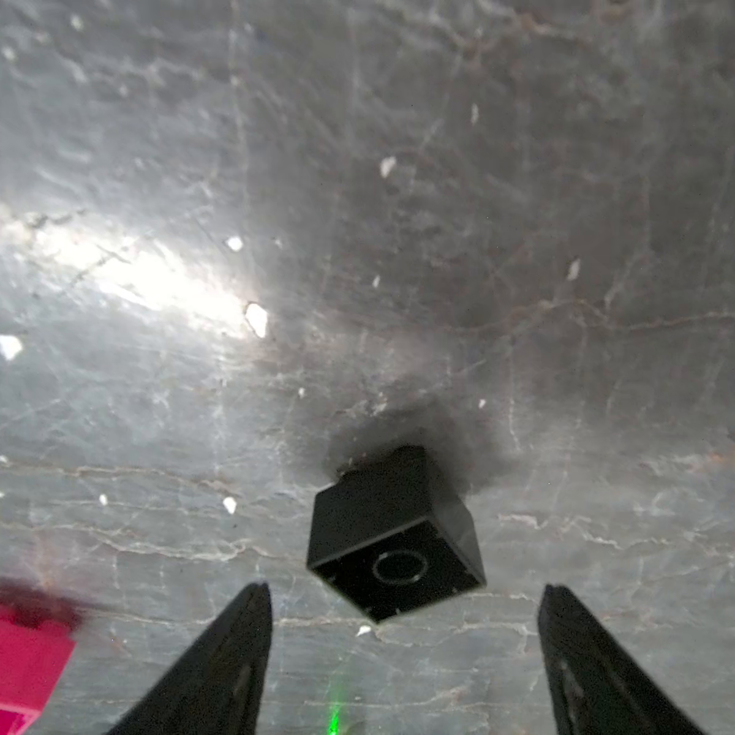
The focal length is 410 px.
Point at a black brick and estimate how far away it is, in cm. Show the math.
Location: (397, 534)
Endpoints: (362, 462), (413, 610)
Span in pixels = sqrt((413 - 362)**2 + (610 - 462)**2) = 157 px
Actual span ~ 3.8 cm
Depth = focal length * actual span / span in pixels = 410 * 3.8 / 157 = 9.9 cm
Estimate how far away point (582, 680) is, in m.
0.074
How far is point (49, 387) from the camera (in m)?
0.091
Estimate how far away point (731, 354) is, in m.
0.100
